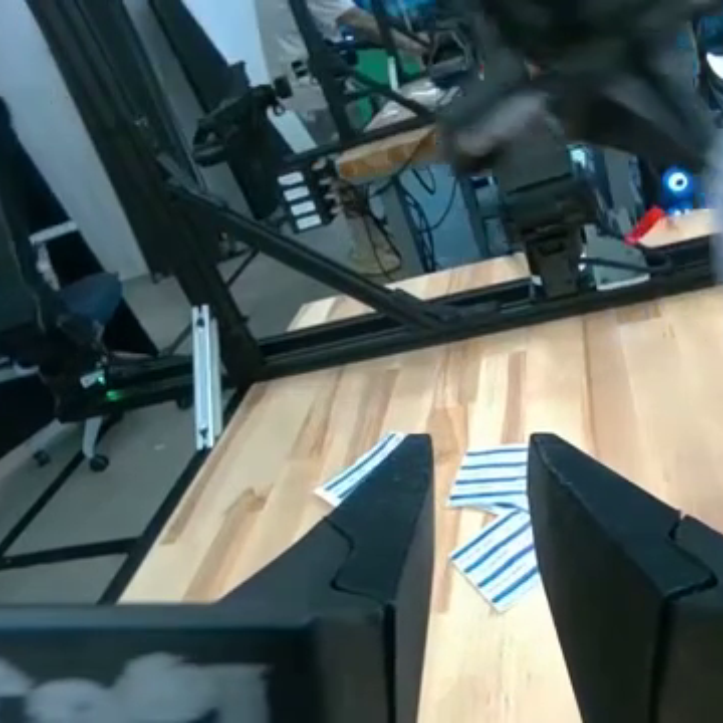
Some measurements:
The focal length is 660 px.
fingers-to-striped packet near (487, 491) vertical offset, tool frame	Down: 21 centimeters.
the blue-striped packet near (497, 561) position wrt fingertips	Right: 3 centimeters, down: 22 centimeters, forward: 25 centimeters.
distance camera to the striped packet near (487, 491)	48 centimeters.
